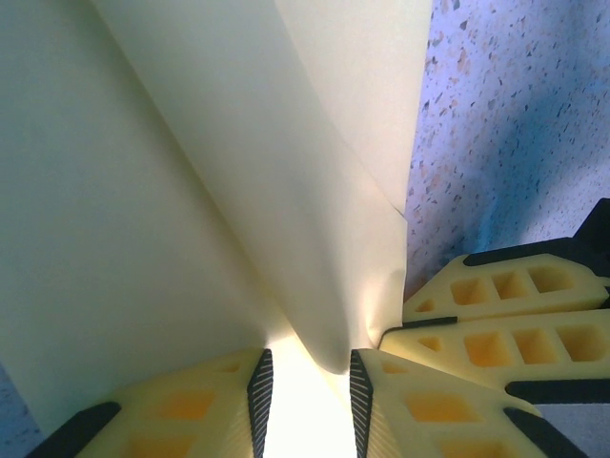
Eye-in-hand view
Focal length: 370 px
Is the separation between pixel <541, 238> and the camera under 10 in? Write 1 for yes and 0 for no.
1
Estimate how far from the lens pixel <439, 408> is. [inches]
2.7 in
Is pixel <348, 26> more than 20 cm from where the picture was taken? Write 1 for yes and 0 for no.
0
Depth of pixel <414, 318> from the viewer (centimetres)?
11.6 cm
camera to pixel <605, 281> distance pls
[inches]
4.1 in
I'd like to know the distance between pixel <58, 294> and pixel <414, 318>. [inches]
3.7 in
